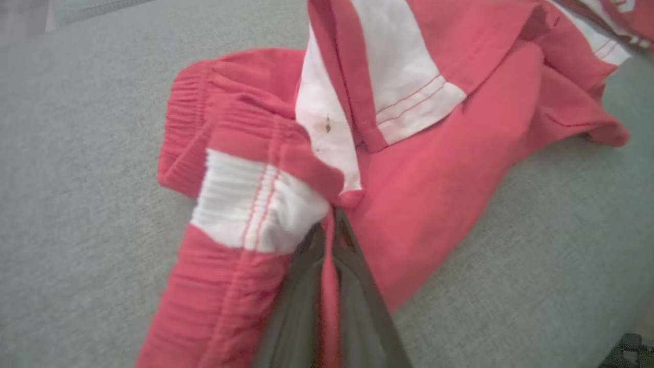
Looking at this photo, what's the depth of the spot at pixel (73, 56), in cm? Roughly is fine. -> 19
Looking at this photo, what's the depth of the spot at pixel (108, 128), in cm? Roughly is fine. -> 14
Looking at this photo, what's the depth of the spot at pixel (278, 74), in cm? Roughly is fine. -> 14
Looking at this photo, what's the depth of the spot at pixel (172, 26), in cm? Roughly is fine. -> 21
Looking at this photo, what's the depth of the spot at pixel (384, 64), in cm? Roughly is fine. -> 11
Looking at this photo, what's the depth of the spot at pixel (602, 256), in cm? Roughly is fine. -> 13
